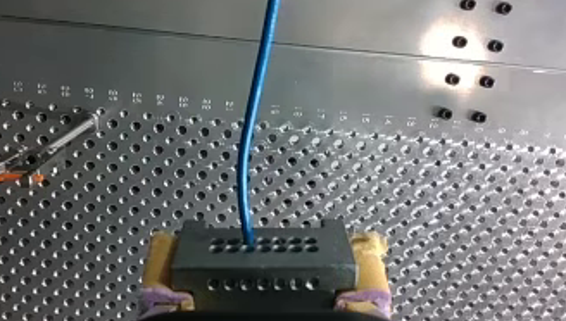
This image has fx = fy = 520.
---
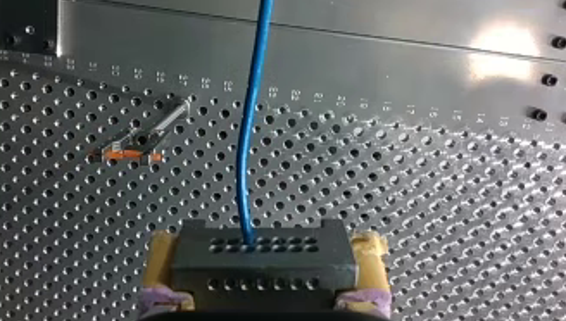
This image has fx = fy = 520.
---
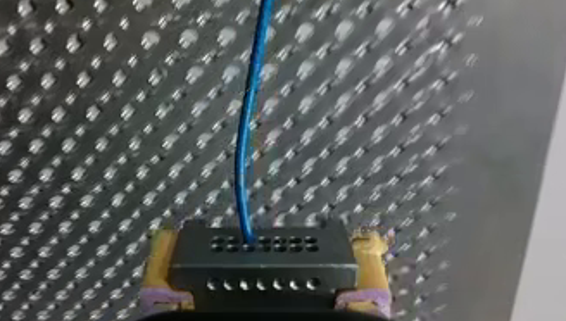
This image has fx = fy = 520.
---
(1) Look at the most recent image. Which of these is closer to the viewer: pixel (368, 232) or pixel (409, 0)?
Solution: Looking at pixel (368, 232) and pixel (409, 0), the camera sits closer to pixel (409, 0).
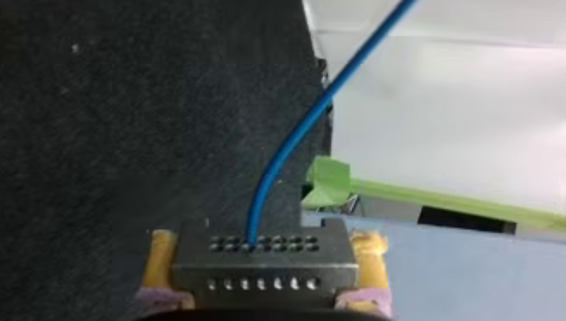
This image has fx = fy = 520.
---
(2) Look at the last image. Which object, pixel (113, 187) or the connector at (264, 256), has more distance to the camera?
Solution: Depth comparison of pixel (113, 187) and the connector at (264, 256): the farther is pixel (113, 187).
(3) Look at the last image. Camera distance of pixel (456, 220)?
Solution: Pixel (456, 220) appears at a camera distance of 62.3 centimeters.
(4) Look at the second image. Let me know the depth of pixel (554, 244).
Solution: Pixel (554, 244) is at a depth of 49.1 centimeters.
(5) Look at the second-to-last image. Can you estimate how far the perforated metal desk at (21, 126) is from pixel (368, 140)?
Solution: As the crow flies, pixel (368, 140) to the perforated metal desk at (21, 126) is 19.9 centimeters.
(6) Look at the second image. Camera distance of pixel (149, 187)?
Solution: The depth of pixel (149, 187) is 48.2 centimeters.
